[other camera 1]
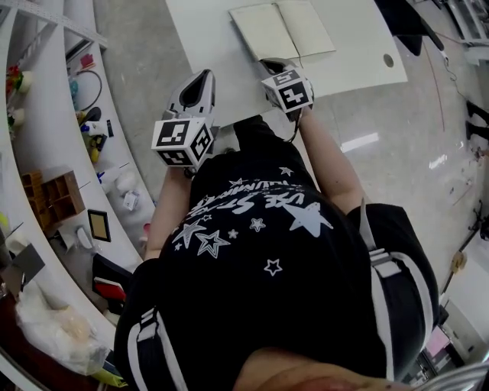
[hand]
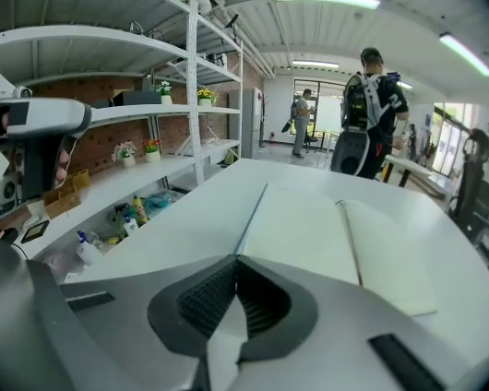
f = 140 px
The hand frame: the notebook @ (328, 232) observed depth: 19.7 centimetres
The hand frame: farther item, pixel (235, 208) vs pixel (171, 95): pixel (171, 95)
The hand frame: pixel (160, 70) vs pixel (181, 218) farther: pixel (160, 70)
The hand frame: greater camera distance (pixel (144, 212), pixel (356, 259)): pixel (144, 212)
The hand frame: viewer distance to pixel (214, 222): 22.2 centimetres
